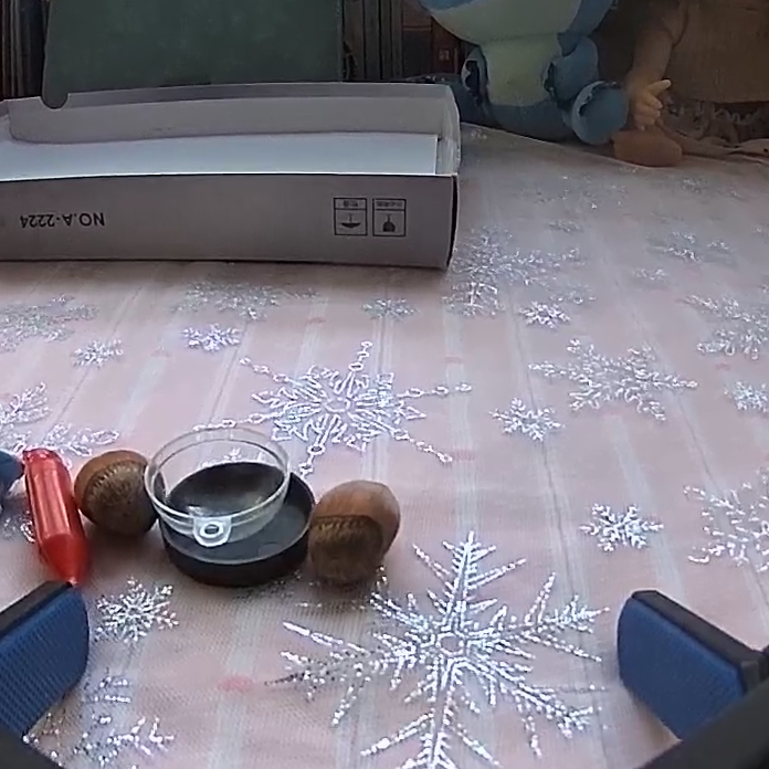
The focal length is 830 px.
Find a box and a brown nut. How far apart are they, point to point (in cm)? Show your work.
Box: at (374, 202), depth ~ 28.9 cm
Brown nut: at (109, 486), depth ~ 16.8 cm
Offset in the image plane ~ 10.6 cm
Depth offset = 28.9 - 16.8 = 12.1 cm
Distance = sqrt(offset in the image plane**2 + depth offset**2) = sqrt(10.6**2 + 12.1**2) = 16.1 cm
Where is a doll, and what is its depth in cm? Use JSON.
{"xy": [724, 28], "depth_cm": 46.4}
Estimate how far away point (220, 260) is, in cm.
30.7
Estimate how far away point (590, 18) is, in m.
0.45
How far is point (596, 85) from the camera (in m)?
0.45
